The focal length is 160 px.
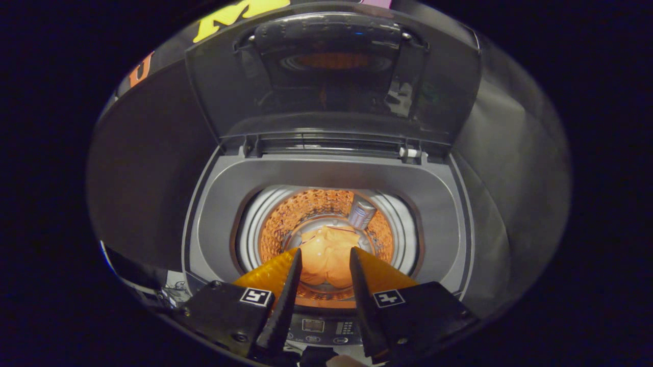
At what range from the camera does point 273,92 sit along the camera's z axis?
6.53 inches

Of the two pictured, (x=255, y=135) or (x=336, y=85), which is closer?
(x=336, y=85)

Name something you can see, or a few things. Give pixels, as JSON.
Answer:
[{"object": "drum", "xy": [285, 219]}, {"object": "top-loading washing machine", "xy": [433, 204]}, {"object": "orange garment", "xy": [326, 255]}]

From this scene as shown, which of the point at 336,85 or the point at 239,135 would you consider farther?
the point at 239,135

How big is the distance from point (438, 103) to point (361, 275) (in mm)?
226

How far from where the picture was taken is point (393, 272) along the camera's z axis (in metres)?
0.09

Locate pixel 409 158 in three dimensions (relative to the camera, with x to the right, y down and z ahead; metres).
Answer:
(0.095, -0.037, 0.181)

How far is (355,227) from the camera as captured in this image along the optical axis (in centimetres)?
23.1

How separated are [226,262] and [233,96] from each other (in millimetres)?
262

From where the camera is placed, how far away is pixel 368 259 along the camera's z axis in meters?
0.12

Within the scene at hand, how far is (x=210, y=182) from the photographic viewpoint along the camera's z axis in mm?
198

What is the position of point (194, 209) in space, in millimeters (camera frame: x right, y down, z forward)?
(-199, 40, 174)

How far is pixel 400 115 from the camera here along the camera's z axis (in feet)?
0.57

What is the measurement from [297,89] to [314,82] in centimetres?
2.5

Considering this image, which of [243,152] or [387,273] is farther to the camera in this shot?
[243,152]

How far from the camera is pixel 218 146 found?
22.8 centimetres

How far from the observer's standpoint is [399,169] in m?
0.18

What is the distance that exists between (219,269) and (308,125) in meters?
0.24
